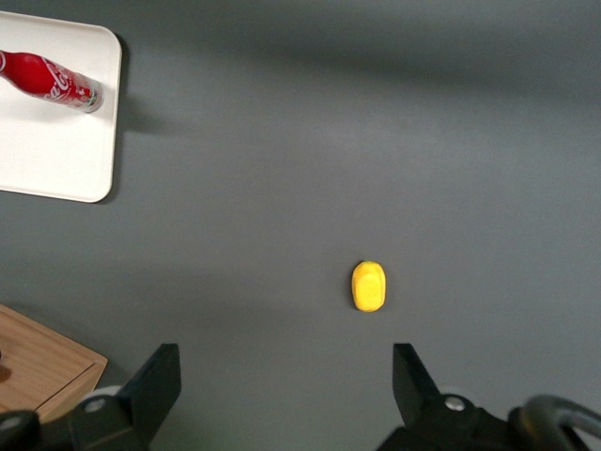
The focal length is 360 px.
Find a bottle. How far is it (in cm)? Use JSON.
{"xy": [42, 79], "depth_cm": 44.1}
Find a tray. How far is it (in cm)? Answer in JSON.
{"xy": [57, 147], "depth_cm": 56.5}
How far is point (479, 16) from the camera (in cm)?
53.7
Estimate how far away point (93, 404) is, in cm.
9.7
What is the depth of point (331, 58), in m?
0.545
